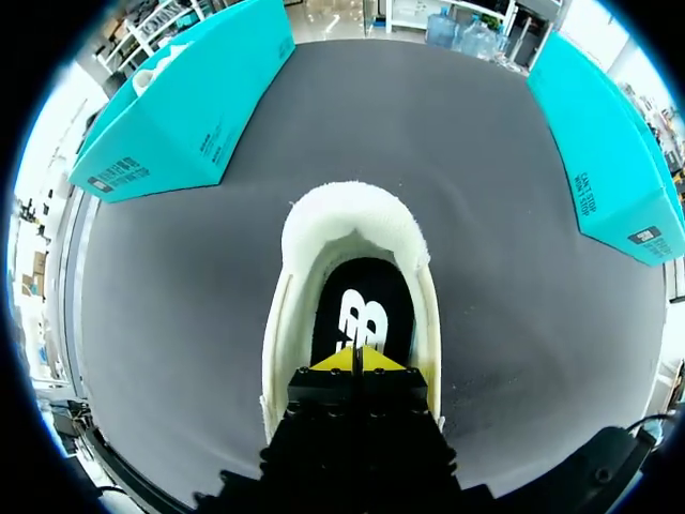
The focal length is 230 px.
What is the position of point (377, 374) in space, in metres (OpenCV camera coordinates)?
(0.007, 0.042, 0.078)

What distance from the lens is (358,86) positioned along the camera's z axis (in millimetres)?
212

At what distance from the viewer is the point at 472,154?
0.187 meters

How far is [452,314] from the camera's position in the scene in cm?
16.3

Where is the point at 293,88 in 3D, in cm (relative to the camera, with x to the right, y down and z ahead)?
(-8.5, -22.8, 21.8)

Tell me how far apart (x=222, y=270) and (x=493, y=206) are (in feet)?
0.844

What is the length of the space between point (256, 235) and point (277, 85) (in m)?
0.226

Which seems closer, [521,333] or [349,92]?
[521,333]

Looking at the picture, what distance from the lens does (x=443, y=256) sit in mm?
171

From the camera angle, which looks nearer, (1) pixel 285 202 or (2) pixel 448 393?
(2) pixel 448 393

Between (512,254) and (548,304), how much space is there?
6.7 centimetres

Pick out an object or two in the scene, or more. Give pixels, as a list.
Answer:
- black insole (361, 311)

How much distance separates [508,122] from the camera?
19.5 centimetres

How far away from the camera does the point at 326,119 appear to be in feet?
0.664

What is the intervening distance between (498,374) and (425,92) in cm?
31.0

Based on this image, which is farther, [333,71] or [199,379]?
[333,71]

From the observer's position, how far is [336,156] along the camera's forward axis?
0.192 meters

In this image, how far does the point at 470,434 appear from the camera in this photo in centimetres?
14.2
